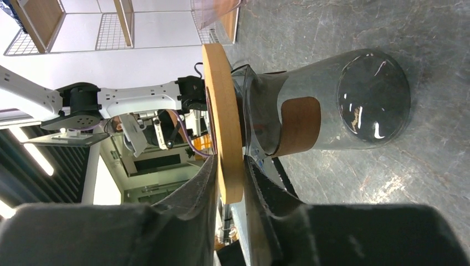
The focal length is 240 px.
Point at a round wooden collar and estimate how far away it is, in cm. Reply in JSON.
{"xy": [218, 76], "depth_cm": 12.9}
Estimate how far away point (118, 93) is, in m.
0.576
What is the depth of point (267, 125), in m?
0.162
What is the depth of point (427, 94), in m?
0.167
